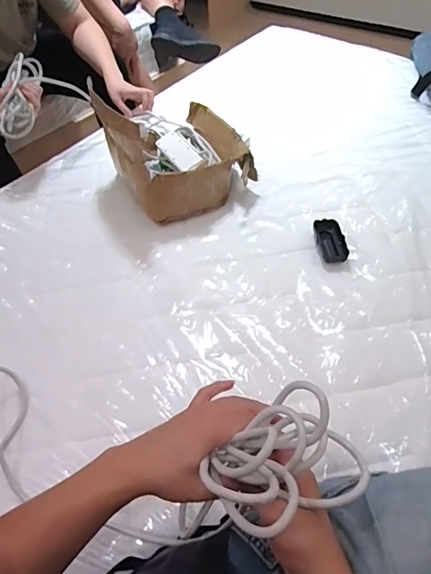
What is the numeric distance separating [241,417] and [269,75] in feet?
4.626

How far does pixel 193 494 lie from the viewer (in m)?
0.406

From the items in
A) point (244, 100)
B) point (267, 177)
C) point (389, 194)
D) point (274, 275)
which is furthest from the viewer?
point (244, 100)

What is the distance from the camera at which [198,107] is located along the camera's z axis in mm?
1078

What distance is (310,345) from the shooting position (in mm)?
738

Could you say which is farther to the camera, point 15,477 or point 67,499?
point 15,477

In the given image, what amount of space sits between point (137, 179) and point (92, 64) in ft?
2.304

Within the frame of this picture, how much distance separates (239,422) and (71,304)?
0.499 m

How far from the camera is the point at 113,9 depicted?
5.080ft

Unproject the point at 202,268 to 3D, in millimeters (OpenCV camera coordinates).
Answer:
(-27, -37, 865)

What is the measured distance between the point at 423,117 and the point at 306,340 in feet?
2.836

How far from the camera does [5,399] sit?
0.698m

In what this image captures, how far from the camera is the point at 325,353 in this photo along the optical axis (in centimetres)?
72.4

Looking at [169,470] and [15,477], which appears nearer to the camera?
[169,470]

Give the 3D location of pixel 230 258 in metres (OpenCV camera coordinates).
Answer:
(0.030, -0.057, 0.878)

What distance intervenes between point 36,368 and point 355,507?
55.0cm

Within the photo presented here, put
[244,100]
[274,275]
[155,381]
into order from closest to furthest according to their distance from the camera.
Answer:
[155,381]
[274,275]
[244,100]

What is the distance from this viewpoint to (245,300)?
2.646 ft

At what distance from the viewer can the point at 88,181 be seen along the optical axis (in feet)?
3.534

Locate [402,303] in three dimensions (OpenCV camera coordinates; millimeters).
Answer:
(336, 30, 784)

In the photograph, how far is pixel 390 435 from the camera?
2.067 feet

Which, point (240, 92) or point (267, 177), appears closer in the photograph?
point (267, 177)

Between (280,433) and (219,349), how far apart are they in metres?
0.309
